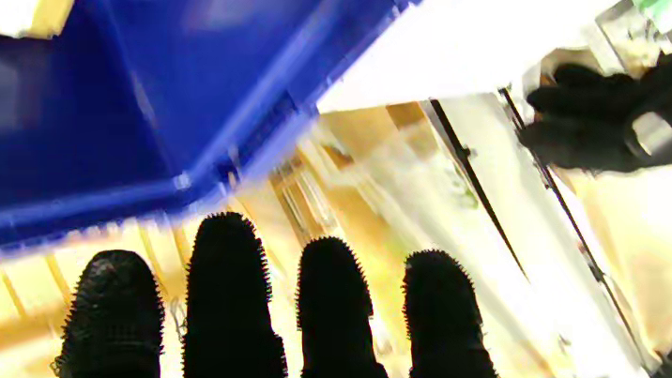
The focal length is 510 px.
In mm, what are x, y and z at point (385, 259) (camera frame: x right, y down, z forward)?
(97, 138, 987)

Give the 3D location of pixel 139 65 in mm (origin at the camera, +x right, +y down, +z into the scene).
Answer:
(-118, -74, 323)

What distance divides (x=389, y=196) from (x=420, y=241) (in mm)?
125

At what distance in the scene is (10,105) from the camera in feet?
0.920

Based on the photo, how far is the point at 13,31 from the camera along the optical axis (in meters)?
0.268

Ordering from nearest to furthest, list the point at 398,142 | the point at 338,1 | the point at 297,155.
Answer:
the point at 338,1 < the point at 297,155 < the point at 398,142

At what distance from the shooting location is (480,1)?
56.7 centimetres

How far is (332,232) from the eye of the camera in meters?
0.938

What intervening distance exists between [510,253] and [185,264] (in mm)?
911

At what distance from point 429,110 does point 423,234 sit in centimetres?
39.6

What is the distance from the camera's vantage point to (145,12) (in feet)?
1.011

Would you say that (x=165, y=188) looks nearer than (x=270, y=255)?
Yes

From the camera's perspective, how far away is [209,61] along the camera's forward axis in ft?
0.912

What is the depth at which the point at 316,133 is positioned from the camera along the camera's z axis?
3.621ft

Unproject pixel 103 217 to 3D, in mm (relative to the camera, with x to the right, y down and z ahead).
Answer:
(-123, 16, 281)

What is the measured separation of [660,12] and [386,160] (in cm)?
65.6

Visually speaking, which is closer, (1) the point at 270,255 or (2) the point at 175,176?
(2) the point at 175,176

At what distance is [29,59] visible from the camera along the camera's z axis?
29.8cm

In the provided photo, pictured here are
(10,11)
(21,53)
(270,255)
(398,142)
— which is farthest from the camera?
(398,142)

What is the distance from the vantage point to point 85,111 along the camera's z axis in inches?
11.98

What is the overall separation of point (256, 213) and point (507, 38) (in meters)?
0.467

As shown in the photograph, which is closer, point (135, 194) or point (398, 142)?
point (135, 194)

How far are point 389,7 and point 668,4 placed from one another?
0.712 meters
